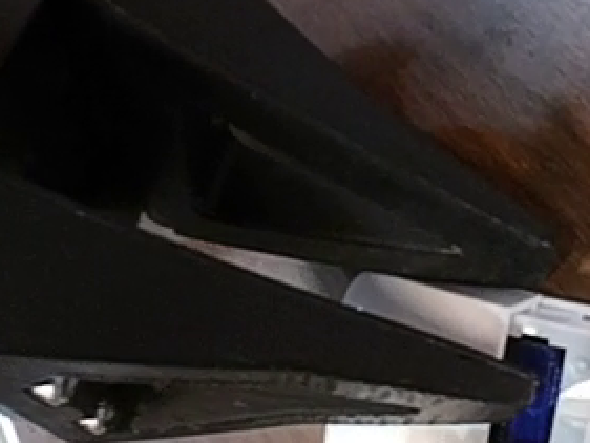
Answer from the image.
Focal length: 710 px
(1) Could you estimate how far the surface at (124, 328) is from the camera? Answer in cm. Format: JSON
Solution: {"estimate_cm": 7.3}
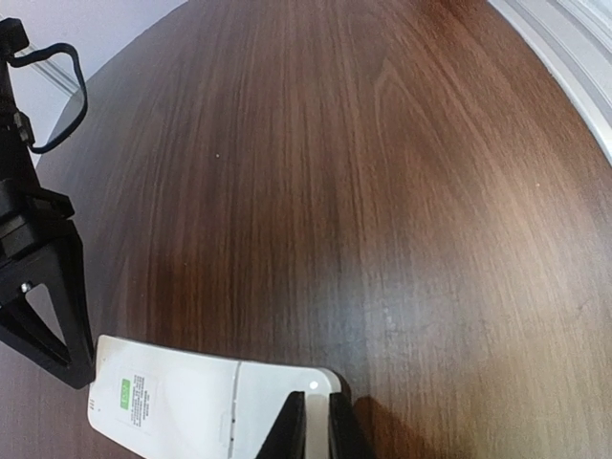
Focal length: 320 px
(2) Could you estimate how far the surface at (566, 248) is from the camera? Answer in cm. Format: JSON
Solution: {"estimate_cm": 9.2}
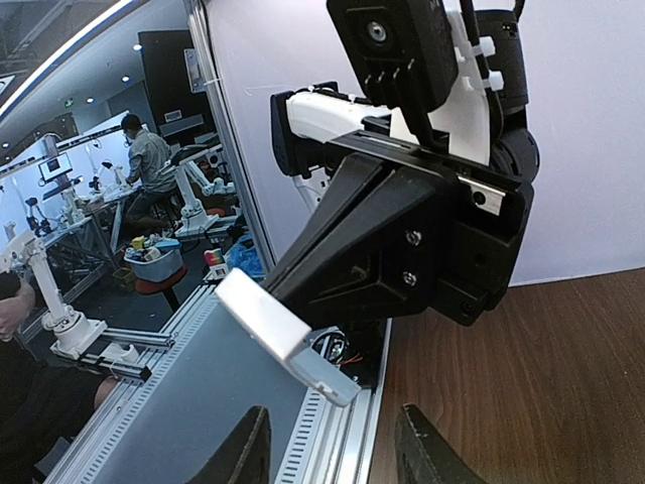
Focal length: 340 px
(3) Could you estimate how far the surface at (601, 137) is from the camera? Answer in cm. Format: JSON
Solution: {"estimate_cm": 51.4}
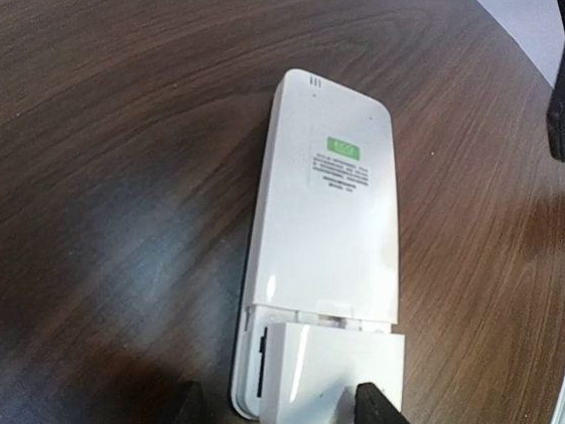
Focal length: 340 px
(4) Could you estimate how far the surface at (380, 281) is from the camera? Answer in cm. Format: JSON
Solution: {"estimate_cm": 11.5}
